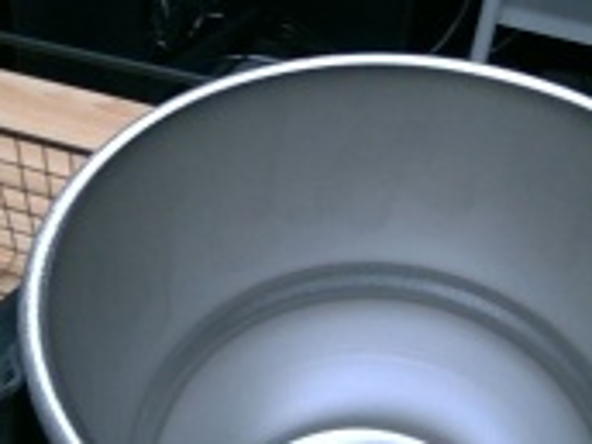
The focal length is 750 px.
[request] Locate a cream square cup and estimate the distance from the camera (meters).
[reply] cream square cup not visible
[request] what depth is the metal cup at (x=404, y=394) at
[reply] 0.122 m
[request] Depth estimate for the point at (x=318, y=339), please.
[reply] 0.117 m
